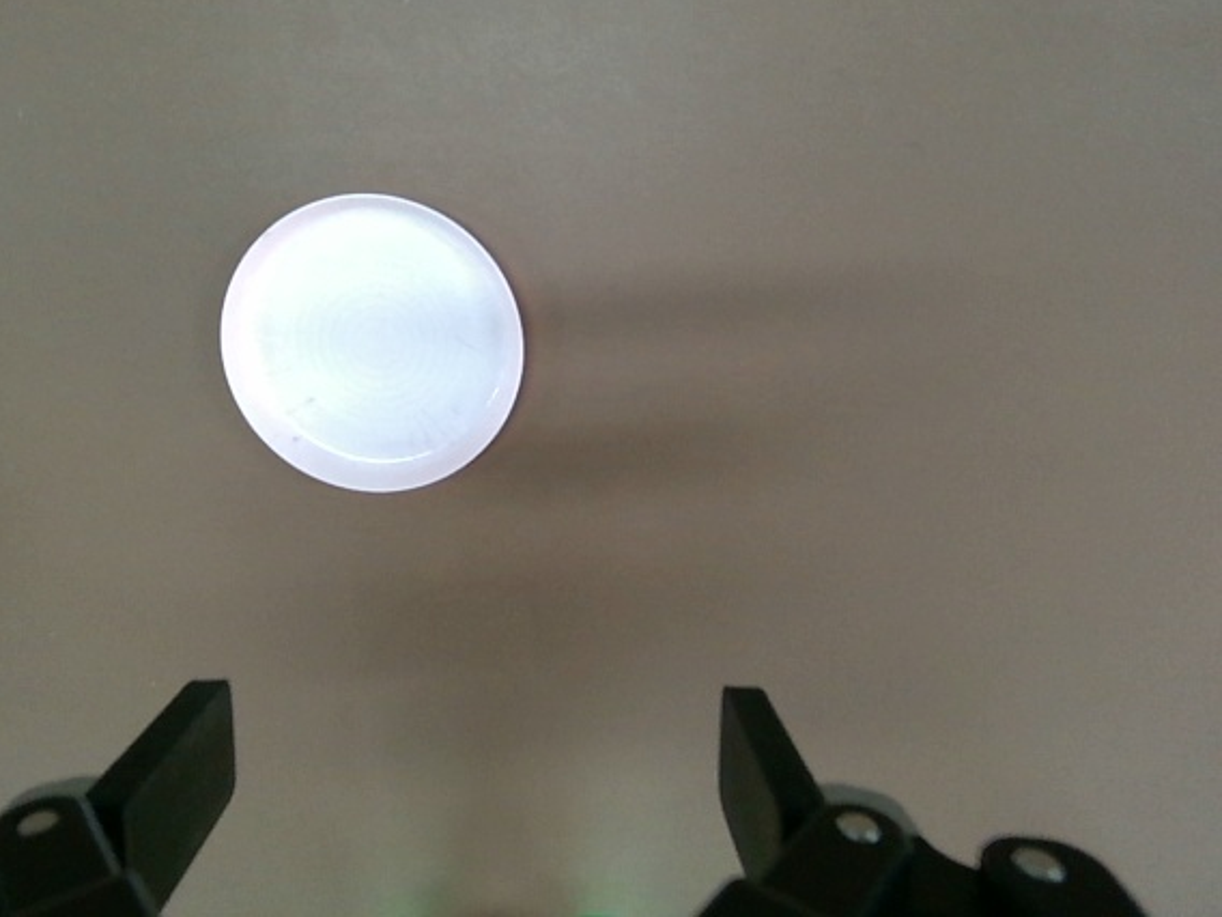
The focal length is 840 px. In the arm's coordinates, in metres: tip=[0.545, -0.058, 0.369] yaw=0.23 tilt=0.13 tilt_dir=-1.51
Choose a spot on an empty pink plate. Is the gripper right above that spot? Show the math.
Empty pink plate: pixel (373, 345)
Where the gripper would land: (527, 354)
Error right in the image ≈ -0.097 m
Error up in the image ≈ 0.007 m
Image right, in the arm's axes = (cos(yaw), sin(yaw)) = (cos(0.23), sin(0.23)) = (0.974, 0.228)
Image up, in the arm's axes = (-sin(yaw), cos(yaw)) = (-0.228, 0.974)
Move = error right × image right + error up × image up = -0.097 × (0.974, 0.228) + 0.007 × (-0.228, 0.974) = (-0.096, -0.015) m
Target = tip + move = (0.545, -0.058) + (-0.096, -0.015) = (0.449, -0.073) m
Length of the move = √((-0.096)² + (-0.015)²) = 0.097 m
Lined up (within 0.02 m)? 0.097 ≥ 0.02, so no
